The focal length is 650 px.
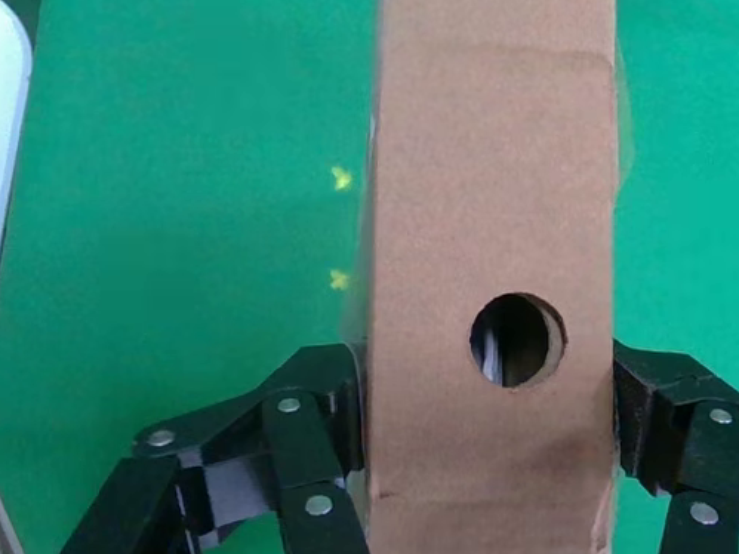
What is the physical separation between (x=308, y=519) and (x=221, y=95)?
0.994ft

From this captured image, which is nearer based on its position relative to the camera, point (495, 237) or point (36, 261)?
point (495, 237)

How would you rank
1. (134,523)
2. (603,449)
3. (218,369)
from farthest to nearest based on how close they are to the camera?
(218,369) → (603,449) → (134,523)

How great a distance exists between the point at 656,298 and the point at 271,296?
0.207 m

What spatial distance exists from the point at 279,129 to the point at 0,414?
0.652 ft

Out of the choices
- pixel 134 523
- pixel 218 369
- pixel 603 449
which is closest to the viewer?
pixel 134 523

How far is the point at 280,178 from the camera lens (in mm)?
346

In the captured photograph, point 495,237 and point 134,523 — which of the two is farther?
point 495,237

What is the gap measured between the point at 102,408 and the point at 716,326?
0.324 meters

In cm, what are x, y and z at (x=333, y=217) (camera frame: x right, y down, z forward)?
(-1.7, -3.1, 34.2)

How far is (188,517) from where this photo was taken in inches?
4.16

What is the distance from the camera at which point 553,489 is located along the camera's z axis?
124mm

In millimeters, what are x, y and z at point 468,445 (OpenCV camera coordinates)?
(20, 33, 125)

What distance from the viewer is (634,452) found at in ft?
0.402

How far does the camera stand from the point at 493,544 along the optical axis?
122 mm

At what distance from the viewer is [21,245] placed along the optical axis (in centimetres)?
34.7

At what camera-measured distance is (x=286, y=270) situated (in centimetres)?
34.0

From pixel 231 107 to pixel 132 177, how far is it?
0.062 meters

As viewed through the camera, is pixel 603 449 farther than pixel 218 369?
No

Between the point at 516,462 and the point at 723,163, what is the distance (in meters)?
0.293

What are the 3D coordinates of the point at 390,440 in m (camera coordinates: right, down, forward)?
(0.004, 0.032, 0.125)

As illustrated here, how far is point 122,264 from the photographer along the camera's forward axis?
0.345m

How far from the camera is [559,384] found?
12.6 cm
